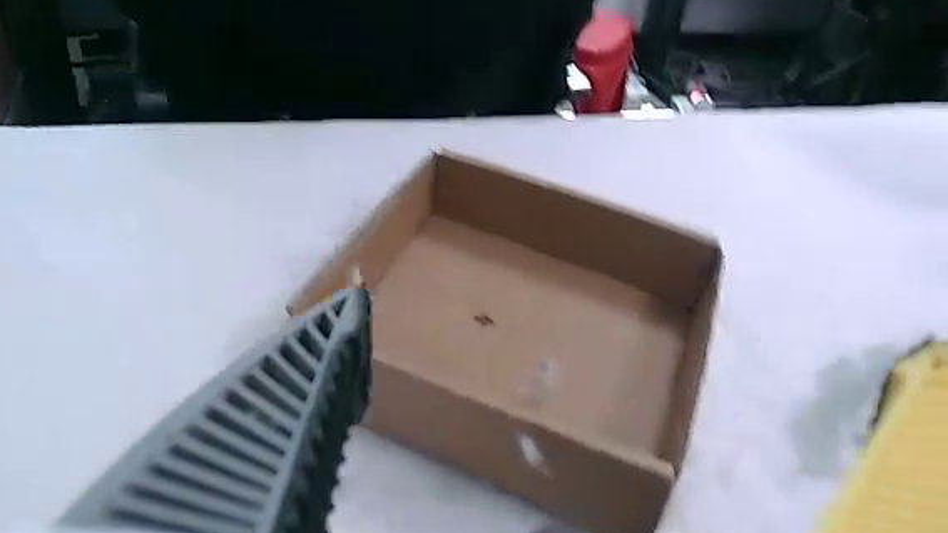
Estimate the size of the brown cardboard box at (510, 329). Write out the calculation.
Physical size: about 16.0 cm
Opposite edges: (333, 258), (695, 403)
Size in pixels = sqrt((695 - 333)^2 + (403 - 258)^2) = 390 px
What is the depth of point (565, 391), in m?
0.332
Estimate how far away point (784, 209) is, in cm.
48.1
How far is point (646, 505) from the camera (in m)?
0.260
